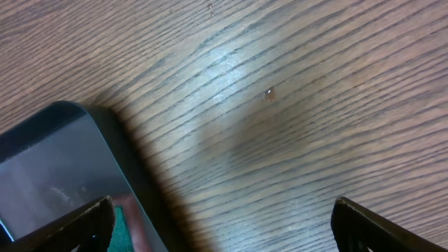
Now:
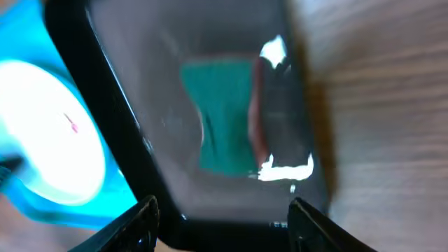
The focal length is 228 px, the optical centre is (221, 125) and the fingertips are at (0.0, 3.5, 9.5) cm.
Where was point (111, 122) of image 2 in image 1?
out of view
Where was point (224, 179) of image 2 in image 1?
out of view
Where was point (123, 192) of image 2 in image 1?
out of view
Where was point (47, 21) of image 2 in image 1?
out of view
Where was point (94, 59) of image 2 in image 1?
out of view
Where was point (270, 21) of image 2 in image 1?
[125, 169]
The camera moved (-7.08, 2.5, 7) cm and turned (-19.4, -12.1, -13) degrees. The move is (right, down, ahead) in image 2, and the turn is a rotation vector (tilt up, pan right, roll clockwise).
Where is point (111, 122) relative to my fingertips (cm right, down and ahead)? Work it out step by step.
Match in image 1: out of view, so can't triangulate
Depth: about 22.4 cm
Right of the camera = (x - centre x) * depth / focal length = (111 - 221) * 22.4 / 228 = -10.8 cm
Down from the camera = (y - centre y) * depth / focal length = (122 - 125) * 22.4 / 228 = -0.3 cm
Offset = (right, down, depth) - fingertips = (-10.8, -0.3, 22.4) - (0.0, 3.5, 9.5) = (-10.8, -3.8, 12.9) cm
Between the fingers? no
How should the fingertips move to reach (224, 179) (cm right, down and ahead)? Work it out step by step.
Match in image 1: out of view, so can't triangulate
Depth: about 23.4 cm
Right of the camera = (x - centre x) * depth / focal length = (224 - 221) * 23.4 / 228 = 0.3 cm
Down from the camera = (y - centre y) * depth / focal length = (179 - 125) * 23.4 / 228 = 5.5 cm
Offset = (right, down, depth) - fingertips = (0.3, 5.5, 23.4) - (0.0, 3.5, 9.5) = (0.3, 2.0, 13.9) cm
Between the fingers? no
